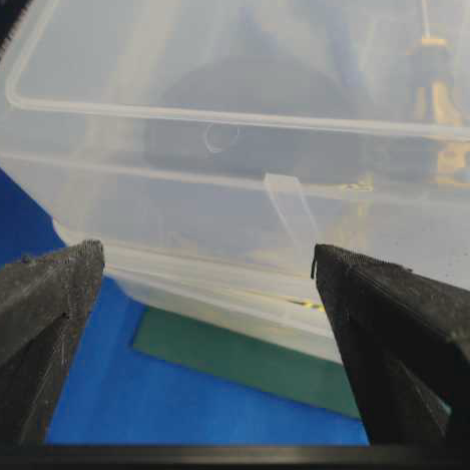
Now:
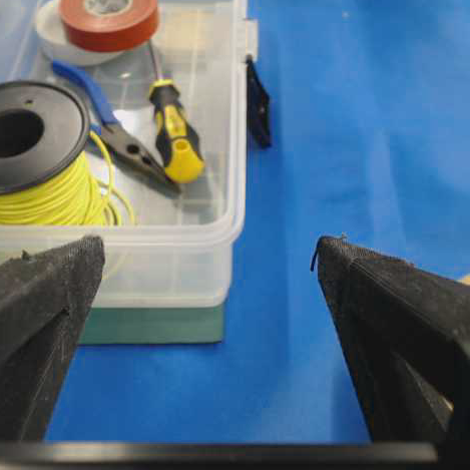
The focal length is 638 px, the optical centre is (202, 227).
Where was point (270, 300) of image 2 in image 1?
out of view
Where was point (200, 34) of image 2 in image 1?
out of view
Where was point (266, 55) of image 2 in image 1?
out of view
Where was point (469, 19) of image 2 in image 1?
out of view
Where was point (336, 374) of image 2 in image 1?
out of view
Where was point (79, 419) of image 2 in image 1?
out of view
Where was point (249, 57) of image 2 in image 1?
out of view
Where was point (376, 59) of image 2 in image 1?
out of view
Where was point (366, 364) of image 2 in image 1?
on the gripper
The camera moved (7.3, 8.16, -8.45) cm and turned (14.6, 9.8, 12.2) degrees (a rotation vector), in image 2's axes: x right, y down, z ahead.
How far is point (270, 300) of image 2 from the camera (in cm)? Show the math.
Same point in image 1: out of view, so can't triangulate
Depth by eye ~ 35.2 cm
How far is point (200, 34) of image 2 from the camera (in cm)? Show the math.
Same point in image 1: out of view, so can't triangulate
Depth by eye ~ 51.3 cm
